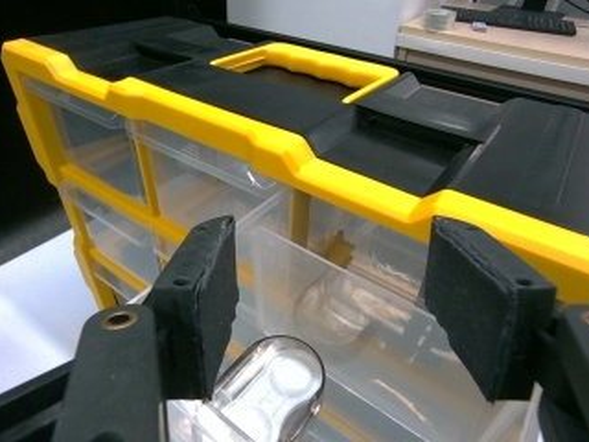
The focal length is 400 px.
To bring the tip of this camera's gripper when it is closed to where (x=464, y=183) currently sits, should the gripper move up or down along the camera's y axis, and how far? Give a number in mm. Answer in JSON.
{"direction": "up", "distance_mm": 21}

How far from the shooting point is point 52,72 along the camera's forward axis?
0.869ft

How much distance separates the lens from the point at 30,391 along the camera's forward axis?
66 millimetres

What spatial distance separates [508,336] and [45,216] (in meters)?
1.722

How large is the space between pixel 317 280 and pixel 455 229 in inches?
3.31

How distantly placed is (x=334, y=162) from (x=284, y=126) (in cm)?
3.2

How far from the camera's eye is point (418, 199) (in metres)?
0.160

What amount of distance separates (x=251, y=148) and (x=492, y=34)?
1316mm

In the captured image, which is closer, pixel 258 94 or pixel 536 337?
pixel 536 337

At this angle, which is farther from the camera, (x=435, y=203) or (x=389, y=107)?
(x=389, y=107)

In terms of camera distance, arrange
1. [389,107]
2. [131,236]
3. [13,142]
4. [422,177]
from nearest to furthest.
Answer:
[422,177] < [389,107] < [131,236] < [13,142]

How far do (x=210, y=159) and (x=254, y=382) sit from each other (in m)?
0.114

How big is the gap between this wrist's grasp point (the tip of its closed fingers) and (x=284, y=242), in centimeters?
5.7

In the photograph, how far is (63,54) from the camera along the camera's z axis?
27.4 cm

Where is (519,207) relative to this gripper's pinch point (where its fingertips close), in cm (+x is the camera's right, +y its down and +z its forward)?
(7.3, -1.2, 3.2)

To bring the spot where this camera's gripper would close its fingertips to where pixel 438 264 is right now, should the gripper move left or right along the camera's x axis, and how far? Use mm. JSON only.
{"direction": "right", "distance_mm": 26}

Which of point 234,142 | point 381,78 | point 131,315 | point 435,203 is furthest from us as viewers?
point 381,78

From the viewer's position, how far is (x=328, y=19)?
1326 mm

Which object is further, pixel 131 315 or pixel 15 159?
pixel 15 159

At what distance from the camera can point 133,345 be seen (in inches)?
2.46

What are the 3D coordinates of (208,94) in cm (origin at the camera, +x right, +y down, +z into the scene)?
(-4.7, -6.9, 22.0)

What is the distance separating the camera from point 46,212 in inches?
58.87

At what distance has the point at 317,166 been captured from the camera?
0.586 feet

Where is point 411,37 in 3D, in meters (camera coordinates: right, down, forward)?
(0.356, -0.558, 1.209)

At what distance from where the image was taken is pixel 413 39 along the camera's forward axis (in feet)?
3.974

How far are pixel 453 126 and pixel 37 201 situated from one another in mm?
1611

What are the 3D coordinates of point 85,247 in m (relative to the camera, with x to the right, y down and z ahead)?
(-0.206, 0.026, 0.394)
